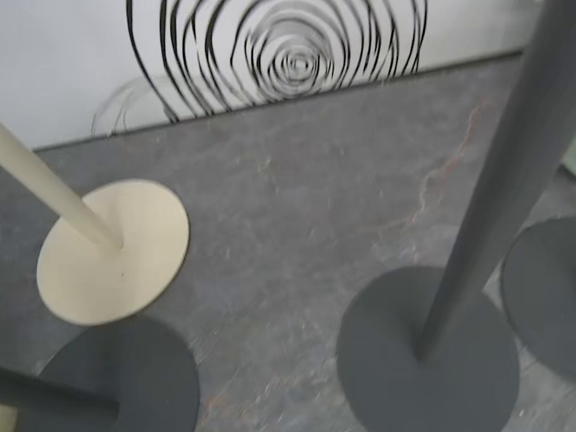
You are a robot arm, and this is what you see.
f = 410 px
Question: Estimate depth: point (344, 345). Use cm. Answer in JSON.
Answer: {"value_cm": 32.6}

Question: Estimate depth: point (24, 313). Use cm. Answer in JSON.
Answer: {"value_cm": 39.6}

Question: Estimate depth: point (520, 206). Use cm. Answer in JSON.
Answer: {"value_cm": 11.8}

